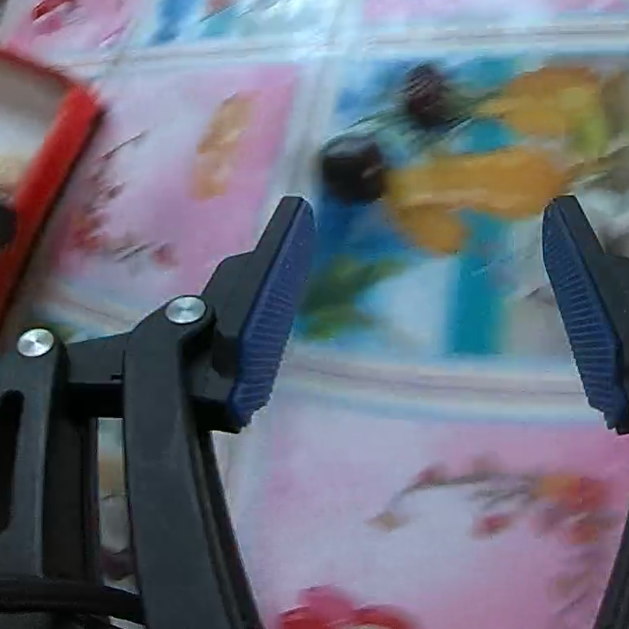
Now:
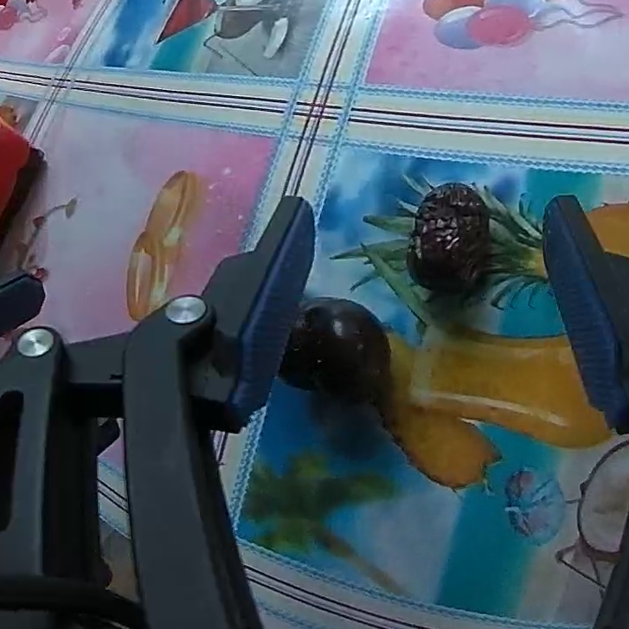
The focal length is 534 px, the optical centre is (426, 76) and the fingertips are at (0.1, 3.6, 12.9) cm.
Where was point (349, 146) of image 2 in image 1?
[354, 63]
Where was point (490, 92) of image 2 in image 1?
[446, 20]
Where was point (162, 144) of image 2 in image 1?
[214, 84]
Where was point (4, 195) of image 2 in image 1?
[78, 139]
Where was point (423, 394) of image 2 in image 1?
[418, 196]
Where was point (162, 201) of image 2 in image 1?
[218, 118]
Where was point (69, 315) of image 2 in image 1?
[144, 212]
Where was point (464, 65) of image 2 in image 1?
[427, 7]
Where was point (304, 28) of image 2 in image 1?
out of view
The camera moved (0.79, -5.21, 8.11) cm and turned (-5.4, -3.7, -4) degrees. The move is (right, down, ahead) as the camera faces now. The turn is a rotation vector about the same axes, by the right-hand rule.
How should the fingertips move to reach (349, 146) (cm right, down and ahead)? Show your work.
In image 1: (354, 63)
Lens distortion: small
With the camera's turn undone = (354, 63) rotated by (5.4, 3.7, 4) degrees = (391, 9)
Disparity in y = 9 - 146 = -137 px
Pixels from centre = 9 - 76 = -67 px
Depth = (focal length · move down - pixels from centre · move ahead) / disparity = (534 · (-5.21) - (-67) · 8.11) / (-137) = (-2782.14 - (-543.37)) / (-137) = -2238.77 / (-137) = 16.3 cm
Right of the camera = (x - centre x) · depth / focal length = (349 - 426) · 16.3 / 534 = -2.4 cm
Down from the camera = (y - centre y) · depth / focal length = (146 - 76) · 16.3 / 534 = 2.1 cm
Offset = (right, down, depth) - fingertips = (-2.4, 2.1, 16.3) - (0.1, 3.6, 12.9) = (-2.5, -1.5, 3.4) cm
Would closing now pinch that exact spot? no
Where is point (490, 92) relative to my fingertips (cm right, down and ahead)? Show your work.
In image 1: (446, 20)
Lens distortion: small
With the camera's turn undone = (446, 20) rotated by (5.4, 3.7, 4) degrees = (487, -29)
Disparity in y = -29 - 92 = -121 px
Pixels from centre = -29 - 76 = -105 px
Depth = (focal length · move down - pixels from centre · move ahead) / disparity = (534 · (-5.21) - (-105) · 8.11) / (-121) = (-2782.14 - (-851.55)) / (-121) = -1930.59 / (-121) = 16.0 cm
Right of the camera = (x - centre x) · depth / focal length = (490 - 426) · 16.0 / 534 = 1.9 cm
Down from the camera = (y - centre y) · depth / focal length = (92 - 76) · 16.0 / 534 = 0.5 cm
Offset = (right, down, depth) - fingertips = (1.9, 0.5, 16.0) - (0.1, 3.6, 12.9) = (1.8, -3.1, 3.1) cm
Would closing now pinch that exact spot? no
